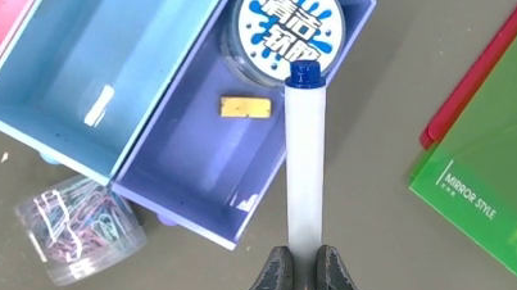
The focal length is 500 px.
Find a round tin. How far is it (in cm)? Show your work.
Pixel: (286, 22)
Opposite edges: (236, 34), (341, 10)
Size in the image = √((341 − 236)² + (34 − 10)²) = 108 px
True size ≈ 6.1 cm
Depth = focal length × true size ÷ size in the image = 500 × 6.1 ÷ 108 = 28.2 cm
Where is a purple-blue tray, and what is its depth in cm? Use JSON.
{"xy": [193, 162], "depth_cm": 34.3}
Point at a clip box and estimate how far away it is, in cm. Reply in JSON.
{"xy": [77, 227], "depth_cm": 28.6}
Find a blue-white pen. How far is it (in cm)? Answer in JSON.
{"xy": [305, 159], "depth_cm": 12.3}
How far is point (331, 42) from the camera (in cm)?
28.5
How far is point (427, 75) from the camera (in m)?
0.38
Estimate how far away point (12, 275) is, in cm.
32.8
